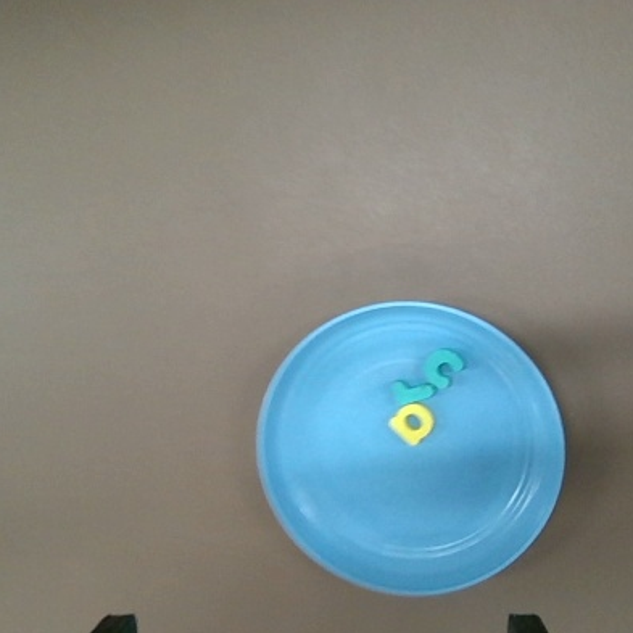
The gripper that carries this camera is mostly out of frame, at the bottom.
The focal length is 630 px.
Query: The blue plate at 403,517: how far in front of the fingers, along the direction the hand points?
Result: The blue plate at 403,517: 0.257 meters.
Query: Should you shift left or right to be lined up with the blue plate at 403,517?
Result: The answer is right.
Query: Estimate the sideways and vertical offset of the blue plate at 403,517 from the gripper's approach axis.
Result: You'd move 0.036 meters right and 0.046 meters down.
